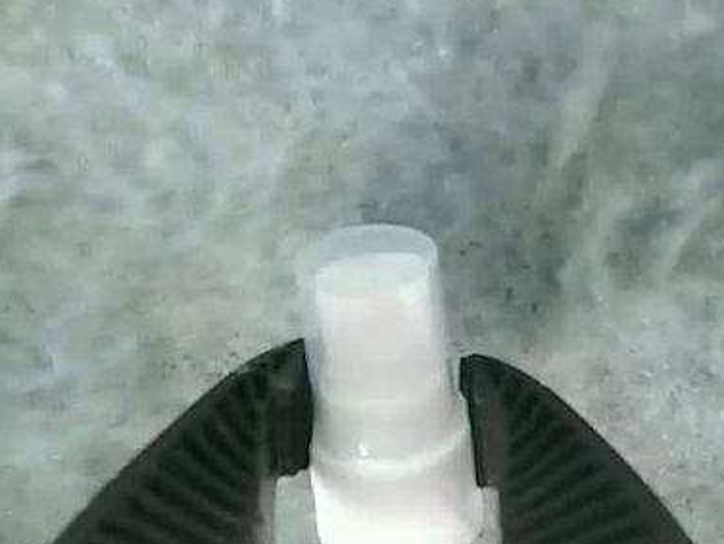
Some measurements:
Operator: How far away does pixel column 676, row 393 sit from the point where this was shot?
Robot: Approximately 146 mm.
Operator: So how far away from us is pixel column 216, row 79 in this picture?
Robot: It's roughly 130 mm from the lens.
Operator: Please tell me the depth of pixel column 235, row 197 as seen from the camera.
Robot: 138 mm.
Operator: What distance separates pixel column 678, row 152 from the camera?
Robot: The depth is 126 mm.
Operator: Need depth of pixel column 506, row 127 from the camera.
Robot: Close to 128 mm.
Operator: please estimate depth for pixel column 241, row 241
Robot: It's roughly 142 mm from the lens.
